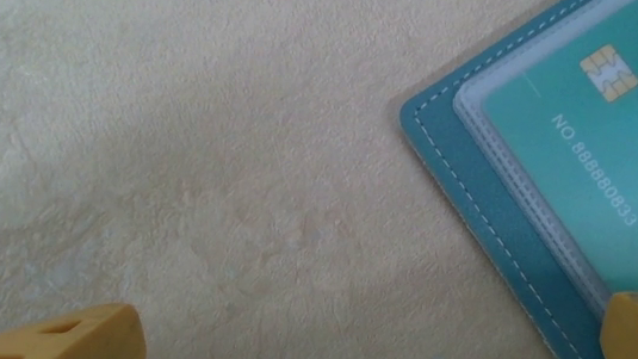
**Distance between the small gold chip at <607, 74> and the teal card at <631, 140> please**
Somewhere around 0.6 inches.

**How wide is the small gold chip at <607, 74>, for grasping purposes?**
Probably around 0.4 inches.

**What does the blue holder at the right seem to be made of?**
Leather or imitation leather

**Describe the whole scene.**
A blue card holder with a teal card behind a clear window lies on a pale beige textured surface, partly cut off at the right. Most of the surface is bare, and orange-yellow gripper fingertips show at the two bottom corners.

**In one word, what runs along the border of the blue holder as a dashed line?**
Stitching

